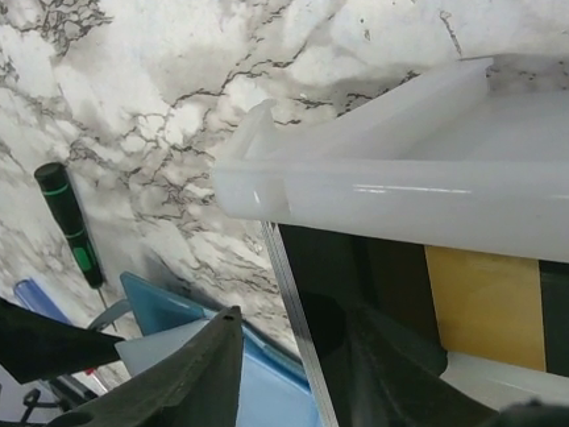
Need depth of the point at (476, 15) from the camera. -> around 13.0 cm
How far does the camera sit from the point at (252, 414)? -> around 29.0 cm
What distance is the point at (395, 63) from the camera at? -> around 15.1 cm
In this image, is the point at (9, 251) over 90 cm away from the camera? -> no
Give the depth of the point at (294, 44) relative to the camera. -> around 17.3 cm
